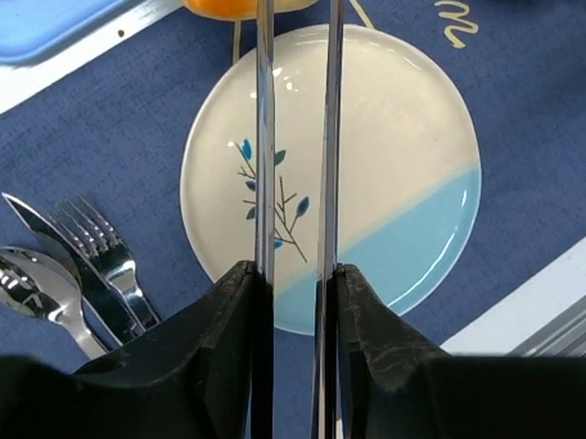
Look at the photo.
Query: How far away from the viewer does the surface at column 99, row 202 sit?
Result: 31.5 cm
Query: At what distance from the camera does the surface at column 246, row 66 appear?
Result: 31.1 cm
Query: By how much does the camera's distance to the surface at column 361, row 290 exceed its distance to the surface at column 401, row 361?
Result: 4.1 cm
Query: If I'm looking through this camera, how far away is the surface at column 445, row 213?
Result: 36.3 cm
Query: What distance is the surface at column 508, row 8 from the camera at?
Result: 34.8 cm
